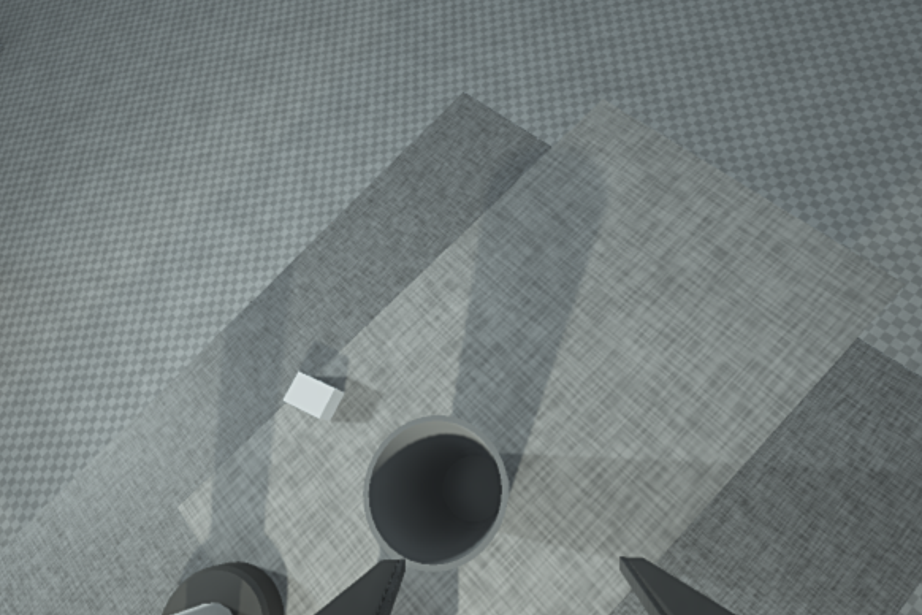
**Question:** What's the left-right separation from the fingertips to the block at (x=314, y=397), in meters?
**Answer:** Left: 0.142 m.

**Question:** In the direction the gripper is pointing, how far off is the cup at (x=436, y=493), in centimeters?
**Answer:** 17.9 cm.

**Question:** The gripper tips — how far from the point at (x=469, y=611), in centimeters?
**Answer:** 20.4 cm.

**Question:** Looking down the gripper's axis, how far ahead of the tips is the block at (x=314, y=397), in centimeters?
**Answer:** 21.7 cm.

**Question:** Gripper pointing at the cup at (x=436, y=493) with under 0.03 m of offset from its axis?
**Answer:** Nope.

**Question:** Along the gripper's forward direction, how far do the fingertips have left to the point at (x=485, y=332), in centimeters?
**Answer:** 22.5 cm.

